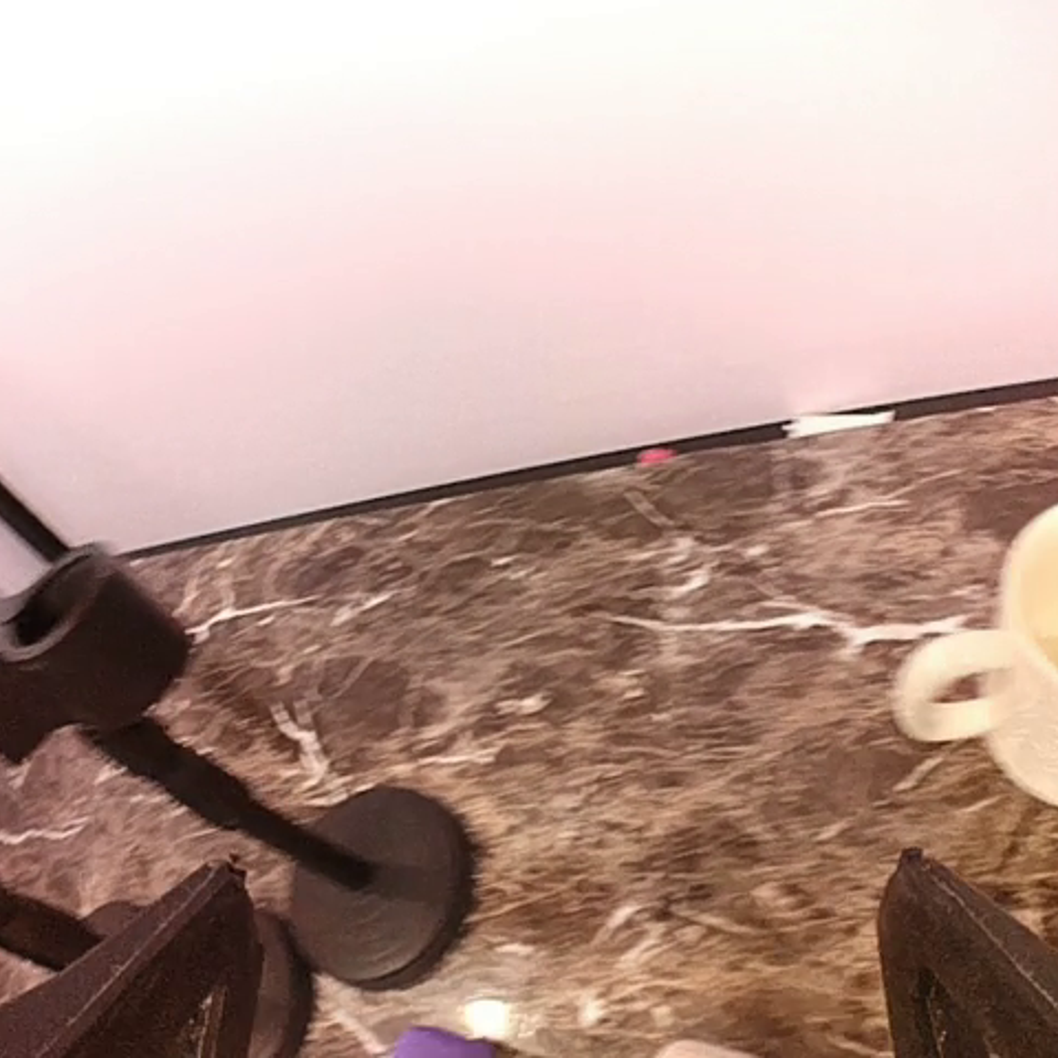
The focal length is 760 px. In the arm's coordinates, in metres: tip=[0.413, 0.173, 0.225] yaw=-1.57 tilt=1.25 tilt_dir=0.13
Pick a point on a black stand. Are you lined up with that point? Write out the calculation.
Black stand: at (82, 651)
Going straight down, the gripper lands at: (782, 1035)
Offset right in the image ≈ -0.150 m
Offset up in the image ≈ 0.076 m
Image right, in the arm's axes = (cos(yaw), sin(yaw)) = (cos(-1.57), sin(-1.57)) = (0.001, -1.000)
Image up, in the arm's axes = (-sin(yaw), cos(yaw)) = (1.000, 0.001)
Move = offset right × image right + offset up × image up = -0.150 × (0.001, -1.000) + 0.076 × (1.000, 0.001) = (0.076, 0.150) m
Goal = tip + move = (0.413, 0.173) + (0.076, 0.150) = (0.489, 0.323) m
Distance to move = √(0.076² + 0.150²) = 0.168 m
Lined up (within 0.02 m)? 0.168 ≥ 0.02, so no
